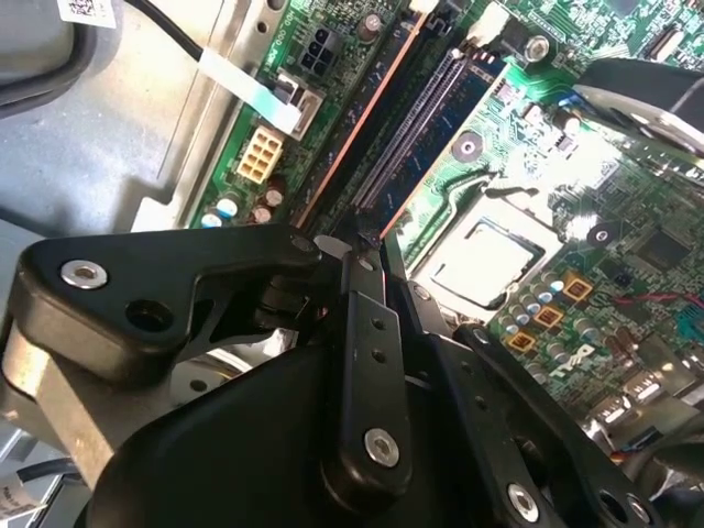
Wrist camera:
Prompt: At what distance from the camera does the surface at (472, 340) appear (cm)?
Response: 11.6 centimetres

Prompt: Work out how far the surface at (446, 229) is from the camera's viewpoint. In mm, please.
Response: 183 millimetres

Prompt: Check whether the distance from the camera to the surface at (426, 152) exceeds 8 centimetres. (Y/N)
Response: Y

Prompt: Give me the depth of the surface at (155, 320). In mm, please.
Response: 72 millimetres

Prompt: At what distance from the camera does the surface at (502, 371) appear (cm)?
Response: 10.6 centimetres

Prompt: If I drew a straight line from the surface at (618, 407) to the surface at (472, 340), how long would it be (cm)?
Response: 18.2 centimetres

